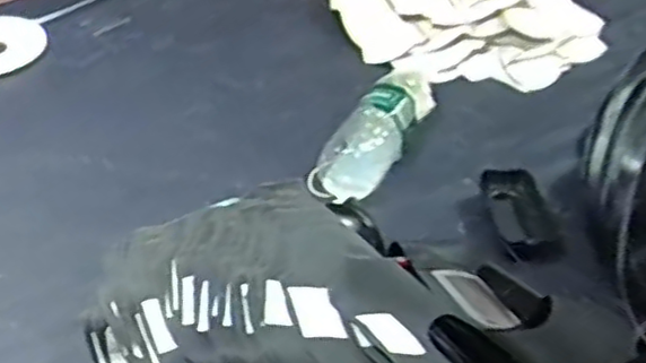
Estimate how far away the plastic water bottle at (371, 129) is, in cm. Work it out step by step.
Endpoints: (420, 73), (322, 197)
Actual span ≈ 16.5 cm
Apparent span = sqrt((420 - 322)^2 + (197 - 73)^2) = 158 px
Focal length ≈ 760 px
Depth = focal length * actual span / apparent span = 760 * 16.5 / 158 = 79.4 cm
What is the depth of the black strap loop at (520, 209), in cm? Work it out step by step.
Endpoints: (502, 170), (540, 260)
Actual span ≈ 9.2 cm
Apparent span = sqrt((540 - 502)^2 + (260 - 170)^2) = 98 px
Depth = focal length * actual span / apparent span = 760 * 9.2 / 98 = 71.3 cm
